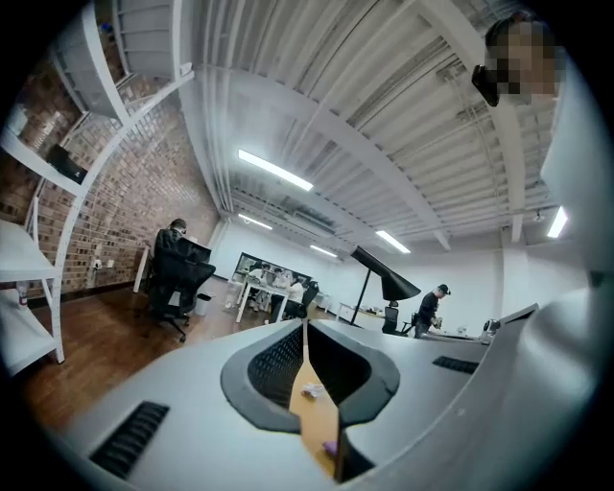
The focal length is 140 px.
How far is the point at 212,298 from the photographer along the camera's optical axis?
2.912 metres

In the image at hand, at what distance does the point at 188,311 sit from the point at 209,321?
2.982 feet

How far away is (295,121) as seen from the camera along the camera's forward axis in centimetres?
171.8

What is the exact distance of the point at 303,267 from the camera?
240.53 inches

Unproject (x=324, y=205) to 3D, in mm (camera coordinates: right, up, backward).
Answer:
(398, 996, -3521)

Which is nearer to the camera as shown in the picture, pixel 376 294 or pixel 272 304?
pixel 272 304

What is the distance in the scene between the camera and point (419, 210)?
7.362 ft

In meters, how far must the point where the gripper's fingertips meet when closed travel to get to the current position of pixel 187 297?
1.635

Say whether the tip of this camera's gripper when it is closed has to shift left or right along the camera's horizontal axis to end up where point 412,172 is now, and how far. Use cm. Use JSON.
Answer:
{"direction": "right", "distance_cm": 163.9}

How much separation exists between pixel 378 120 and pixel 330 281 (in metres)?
5.892

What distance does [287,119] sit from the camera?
171.5 cm

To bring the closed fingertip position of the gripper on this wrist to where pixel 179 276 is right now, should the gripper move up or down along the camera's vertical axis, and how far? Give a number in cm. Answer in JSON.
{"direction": "down", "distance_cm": 21.8}

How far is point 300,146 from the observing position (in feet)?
7.095

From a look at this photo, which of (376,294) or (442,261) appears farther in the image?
(376,294)

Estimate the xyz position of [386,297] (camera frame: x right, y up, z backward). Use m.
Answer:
(0.278, -0.187, -0.471)

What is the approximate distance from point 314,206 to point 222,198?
3.203 meters

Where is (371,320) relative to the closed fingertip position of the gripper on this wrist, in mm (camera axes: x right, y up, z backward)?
(2165, -2541, -4358)

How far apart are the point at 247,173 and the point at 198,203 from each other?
1503 mm

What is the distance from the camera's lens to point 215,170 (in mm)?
2702

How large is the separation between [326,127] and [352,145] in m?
0.403

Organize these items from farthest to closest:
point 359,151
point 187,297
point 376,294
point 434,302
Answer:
point 376,294, point 434,302, point 359,151, point 187,297

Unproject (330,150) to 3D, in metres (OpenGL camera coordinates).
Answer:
(0.350, 1.538, -2.075)

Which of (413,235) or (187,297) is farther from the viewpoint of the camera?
(413,235)

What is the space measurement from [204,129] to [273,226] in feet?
12.919

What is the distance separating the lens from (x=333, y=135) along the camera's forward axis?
1.515 meters

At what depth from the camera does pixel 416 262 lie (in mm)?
3807

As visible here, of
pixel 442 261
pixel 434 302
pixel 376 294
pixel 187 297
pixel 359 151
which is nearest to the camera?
pixel 187 297
